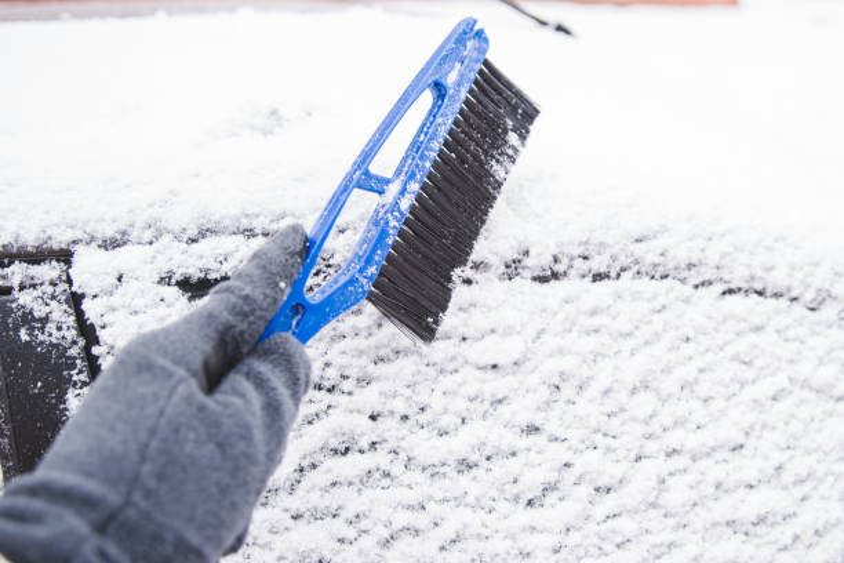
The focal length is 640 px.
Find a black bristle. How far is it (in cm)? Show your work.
Position in the image: (453, 204)
Edge pixels: (397, 326), (508, 80)
Span in the image = sqrt((508 - 397)^2 + (326 - 80)^2) = 270 px
Real span ≈ 18.4 cm
Depth = focal length * real span / span in the image = 640 * 18.4 / 270 = 43.6 cm
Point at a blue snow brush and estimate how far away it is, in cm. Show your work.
Position in the image: (421, 198)
Edge pixels: (305, 341), (495, 68)
Span in the image = sqrt((495 - 305)^2 + (341 - 68)^2) = 333 px
Real span ≈ 22.4 cm
Depth = focal length * real span / span in the image = 640 * 22.4 / 333 = 43.1 cm
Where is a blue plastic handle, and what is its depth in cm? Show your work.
Position in the image: (392, 189)
Edge pixels: (295, 336), (475, 21)
Span in the image = sqrt((475 - 295)^2 + (336 - 21)^2) = 363 px
Real span ≈ 23.0 cm
Depth = focal length * real span / span in the image = 640 * 23.0 / 363 = 40.6 cm
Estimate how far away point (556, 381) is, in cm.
44.9
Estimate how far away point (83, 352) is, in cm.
43.5
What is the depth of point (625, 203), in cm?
45.6
